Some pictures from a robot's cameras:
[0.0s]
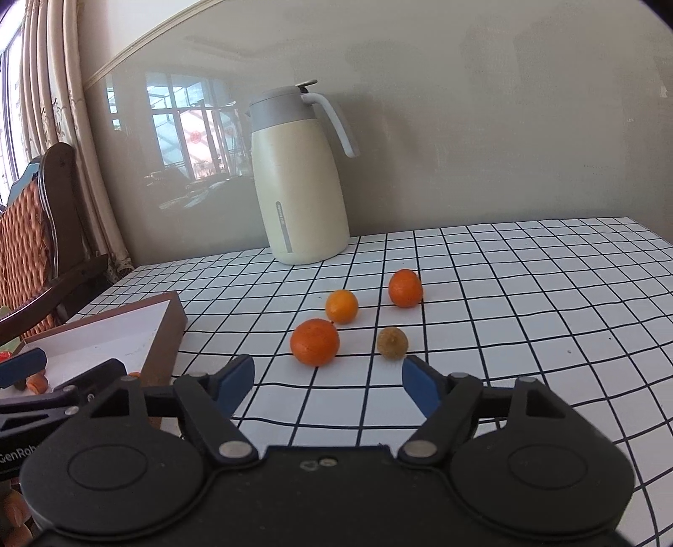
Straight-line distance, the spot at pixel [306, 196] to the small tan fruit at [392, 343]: 266mm.
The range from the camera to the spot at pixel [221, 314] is 385mm.
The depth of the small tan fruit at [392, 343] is 242mm.
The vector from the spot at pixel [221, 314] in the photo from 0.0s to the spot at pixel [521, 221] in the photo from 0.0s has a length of 498mm.
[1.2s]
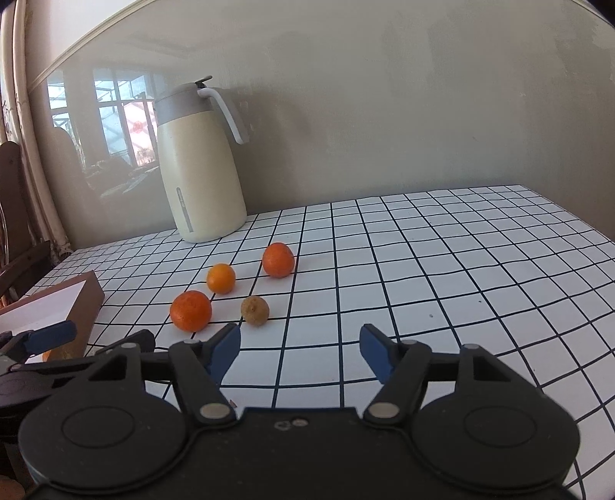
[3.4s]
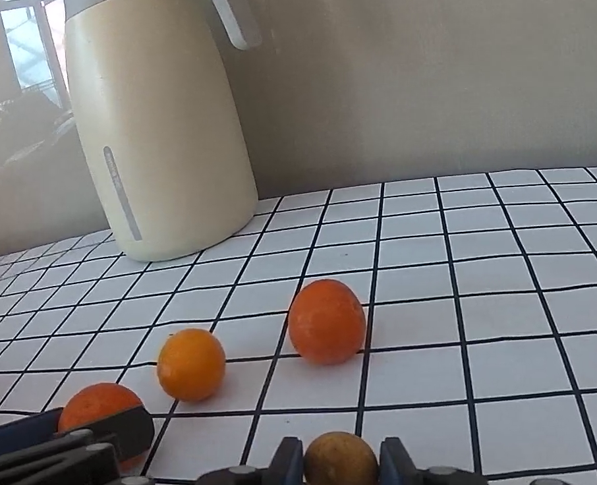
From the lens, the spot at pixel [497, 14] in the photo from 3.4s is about 374mm away.
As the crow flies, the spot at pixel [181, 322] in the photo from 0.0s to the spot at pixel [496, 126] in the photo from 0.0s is 567mm.
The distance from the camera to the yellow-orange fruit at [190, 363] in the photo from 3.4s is 213mm.
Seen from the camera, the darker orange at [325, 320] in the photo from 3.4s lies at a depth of 213mm.
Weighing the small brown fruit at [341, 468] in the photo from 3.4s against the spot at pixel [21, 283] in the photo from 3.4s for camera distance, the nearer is the small brown fruit at [341, 468] in the photo from 3.4s.
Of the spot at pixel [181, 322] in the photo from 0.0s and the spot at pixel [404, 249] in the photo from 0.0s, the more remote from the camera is the spot at pixel [404, 249] in the photo from 0.0s.
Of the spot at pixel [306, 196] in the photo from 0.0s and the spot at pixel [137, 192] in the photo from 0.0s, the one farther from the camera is the spot at pixel [137, 192] in the photo from 0.0s.
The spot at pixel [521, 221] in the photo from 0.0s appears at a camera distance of 462mm.
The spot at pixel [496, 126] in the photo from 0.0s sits 428mm from the camera.
